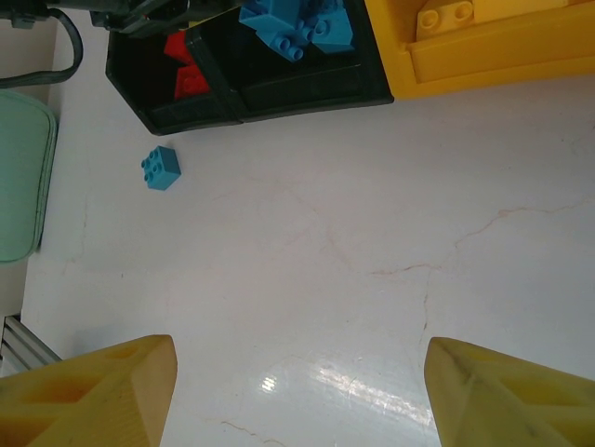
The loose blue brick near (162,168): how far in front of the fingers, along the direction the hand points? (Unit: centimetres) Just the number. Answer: 27.2
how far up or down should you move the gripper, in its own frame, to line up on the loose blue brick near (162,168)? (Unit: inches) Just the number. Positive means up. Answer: -1.6
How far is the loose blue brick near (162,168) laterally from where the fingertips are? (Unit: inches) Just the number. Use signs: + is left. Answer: +5.3
